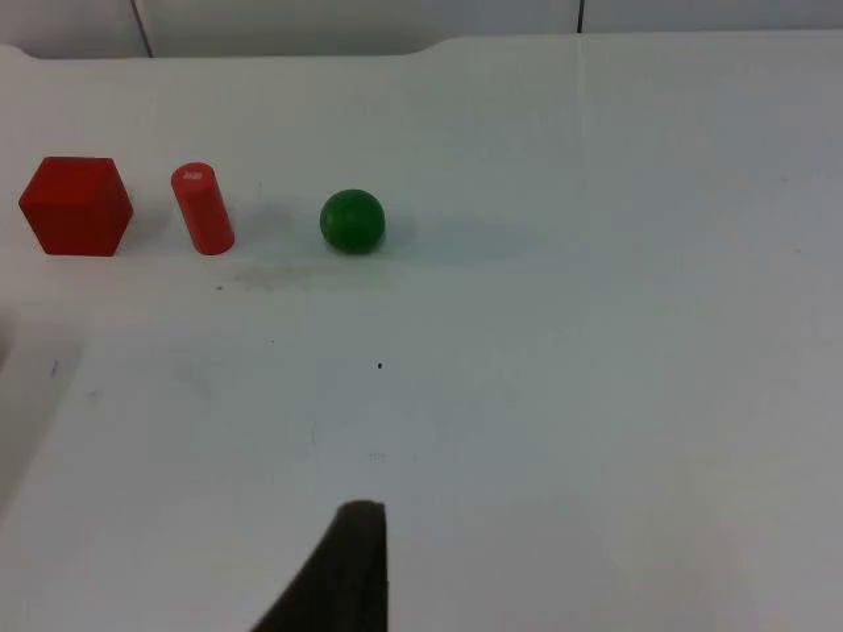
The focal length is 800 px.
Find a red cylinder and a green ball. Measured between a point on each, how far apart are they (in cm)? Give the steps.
Red cylinder: at (202, 210), depth ~ 53.3 cm
Green ball: at (352, 219), depth ~ 53.3 cm
Offset across the image ~ 9.9 cm
Depth offset = 53.3 - 53.3 = 0.0 cm
Distance = sqrt(offset across the image**2 + depth offset**2) = sqrt(9.9**2 + 0.0**2) = 9.9 cm
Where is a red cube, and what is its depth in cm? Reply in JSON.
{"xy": [77, 203], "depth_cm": 53.0}
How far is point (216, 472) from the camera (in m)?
0.45
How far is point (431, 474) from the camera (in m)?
0.44
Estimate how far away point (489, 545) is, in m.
0.42
